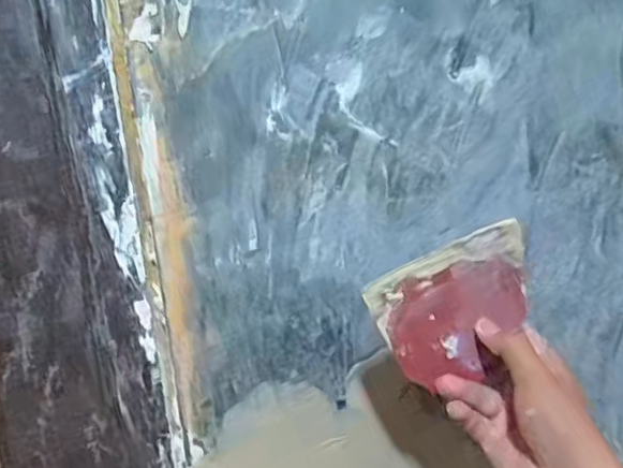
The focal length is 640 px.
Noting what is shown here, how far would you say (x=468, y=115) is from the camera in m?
0.466

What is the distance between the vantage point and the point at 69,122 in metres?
0.388

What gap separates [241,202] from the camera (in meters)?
0.430

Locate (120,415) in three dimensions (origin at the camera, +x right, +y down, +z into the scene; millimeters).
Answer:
(-133, 127, 446)

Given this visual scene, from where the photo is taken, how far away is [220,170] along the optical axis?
42.0 centimetres

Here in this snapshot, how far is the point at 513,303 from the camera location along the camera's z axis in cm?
45.5

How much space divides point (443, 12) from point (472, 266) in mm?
176

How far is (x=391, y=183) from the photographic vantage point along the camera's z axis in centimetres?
46.0

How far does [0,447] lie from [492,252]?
36.3 centimetres

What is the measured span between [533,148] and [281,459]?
12.04 inches

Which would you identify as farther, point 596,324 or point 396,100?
point 596,324

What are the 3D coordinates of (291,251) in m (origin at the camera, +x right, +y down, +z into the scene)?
(-0.014, 0.013, 0.451)

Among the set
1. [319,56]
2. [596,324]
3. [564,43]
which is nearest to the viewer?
[319,56]

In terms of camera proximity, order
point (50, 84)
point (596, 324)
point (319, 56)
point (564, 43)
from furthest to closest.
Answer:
point (596, 324)
point (564, 43)
point (319, 56)
point (50, 84)

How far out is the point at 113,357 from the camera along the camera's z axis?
434 millimetres

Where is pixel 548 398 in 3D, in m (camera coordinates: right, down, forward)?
(0.149, 0.103, 0.400)

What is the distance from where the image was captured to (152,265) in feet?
1.390

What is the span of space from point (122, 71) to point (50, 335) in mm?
178

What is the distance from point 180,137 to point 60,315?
0.463ft

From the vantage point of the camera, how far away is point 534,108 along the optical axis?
0.480 m

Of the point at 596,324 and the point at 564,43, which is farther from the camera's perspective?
the point at 596,324

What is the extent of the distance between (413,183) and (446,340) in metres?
0.115

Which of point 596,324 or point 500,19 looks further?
point 596,324
